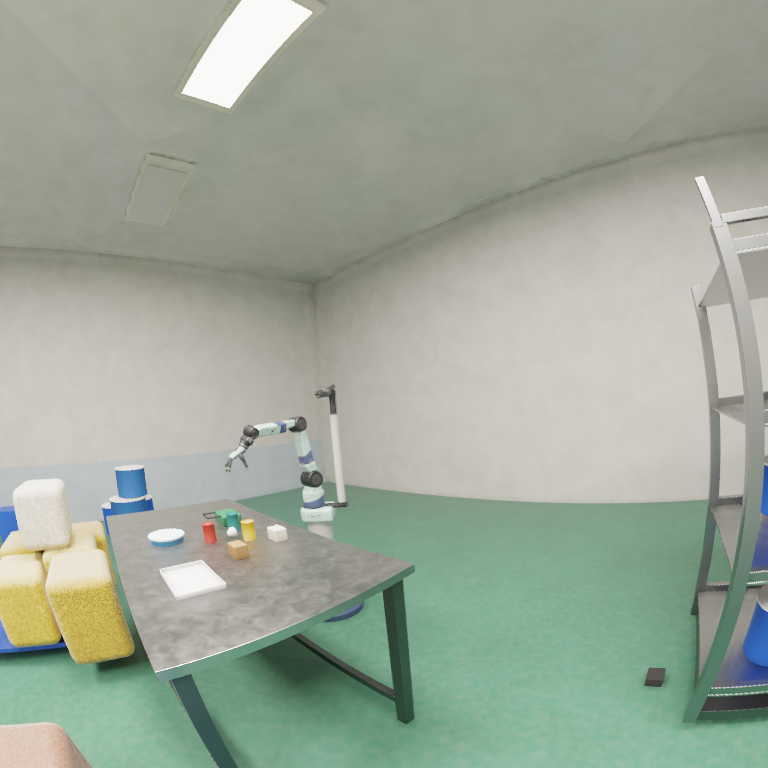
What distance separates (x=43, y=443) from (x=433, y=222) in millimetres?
6844

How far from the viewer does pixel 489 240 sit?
15.127ft

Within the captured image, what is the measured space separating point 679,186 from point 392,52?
11.609 ft

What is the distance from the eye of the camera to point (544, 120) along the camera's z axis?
2758 mm

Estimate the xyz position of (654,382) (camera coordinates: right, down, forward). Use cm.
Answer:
(303.6, -1.7, 318.8)

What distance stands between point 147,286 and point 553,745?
686.5 centimetres

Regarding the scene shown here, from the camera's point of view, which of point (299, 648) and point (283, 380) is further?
point (283, 380)

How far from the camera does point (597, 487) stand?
363.0 centimetres

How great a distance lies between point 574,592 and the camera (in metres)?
1.912

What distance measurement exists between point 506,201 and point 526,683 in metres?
5.249

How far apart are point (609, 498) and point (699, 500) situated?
1155mm

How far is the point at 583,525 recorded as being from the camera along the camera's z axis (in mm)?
3063

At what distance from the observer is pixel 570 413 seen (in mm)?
3909

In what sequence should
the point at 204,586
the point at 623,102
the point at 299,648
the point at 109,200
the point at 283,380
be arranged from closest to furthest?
the point at 204,586 → the point at 299,648 → the point at 623,102 → the point at 109,200 → the point at 283,380

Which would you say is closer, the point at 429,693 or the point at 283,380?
the point at 429,693

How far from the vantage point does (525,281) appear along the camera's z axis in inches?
168.50

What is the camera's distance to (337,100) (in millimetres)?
2530

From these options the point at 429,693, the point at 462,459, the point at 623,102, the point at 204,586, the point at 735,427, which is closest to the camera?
the point at 204,586

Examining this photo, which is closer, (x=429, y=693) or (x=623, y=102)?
(x=429, y=693)

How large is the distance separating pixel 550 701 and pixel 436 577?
158.6 cm

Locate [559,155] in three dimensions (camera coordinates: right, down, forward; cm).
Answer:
(213.3, -277.8, 333.1)

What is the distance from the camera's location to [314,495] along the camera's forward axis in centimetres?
221.7

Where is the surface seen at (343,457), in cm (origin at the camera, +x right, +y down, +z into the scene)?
(-78.7, 142.8, 677.8)
